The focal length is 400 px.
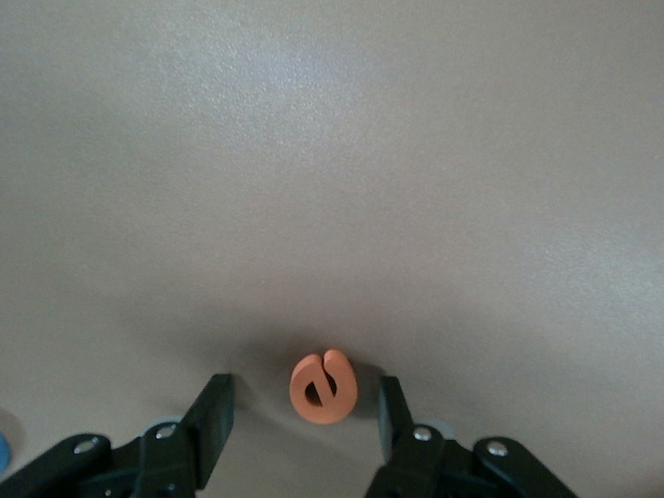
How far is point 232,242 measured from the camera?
6.08 inches

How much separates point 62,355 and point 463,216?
0.166 m

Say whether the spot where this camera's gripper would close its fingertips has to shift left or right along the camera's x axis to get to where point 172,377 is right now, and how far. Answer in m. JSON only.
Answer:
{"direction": "left", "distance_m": 0.053}

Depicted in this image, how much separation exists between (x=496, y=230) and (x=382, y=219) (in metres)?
0.044

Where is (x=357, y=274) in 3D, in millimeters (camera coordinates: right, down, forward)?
(9, 9, 155)

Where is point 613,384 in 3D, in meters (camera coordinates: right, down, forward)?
(0.112, 0.054, 0.159)

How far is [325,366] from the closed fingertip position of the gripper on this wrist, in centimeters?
2.1

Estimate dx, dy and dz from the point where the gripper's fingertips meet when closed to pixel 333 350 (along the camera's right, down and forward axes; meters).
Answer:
(0.010, -0.021, -0.006)

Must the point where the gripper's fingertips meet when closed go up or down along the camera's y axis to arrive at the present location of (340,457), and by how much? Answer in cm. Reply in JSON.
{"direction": "down", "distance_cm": 2.4}

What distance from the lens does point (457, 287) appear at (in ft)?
0.512

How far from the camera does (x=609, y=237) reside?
15.4cm

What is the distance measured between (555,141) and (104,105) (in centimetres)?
17.1

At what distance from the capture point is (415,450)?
0.106 m

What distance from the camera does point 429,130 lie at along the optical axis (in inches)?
5.94

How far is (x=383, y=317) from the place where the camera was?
157 mm

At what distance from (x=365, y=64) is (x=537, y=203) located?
0.084m

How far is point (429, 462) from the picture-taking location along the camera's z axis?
10.1 centimetres

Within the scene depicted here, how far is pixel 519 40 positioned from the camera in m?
0.148

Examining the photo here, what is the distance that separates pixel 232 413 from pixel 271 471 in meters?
0.029

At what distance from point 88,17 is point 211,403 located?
147mm

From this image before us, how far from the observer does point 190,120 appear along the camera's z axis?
150mm

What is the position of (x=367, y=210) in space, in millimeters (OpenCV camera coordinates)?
(13, -15, 153)
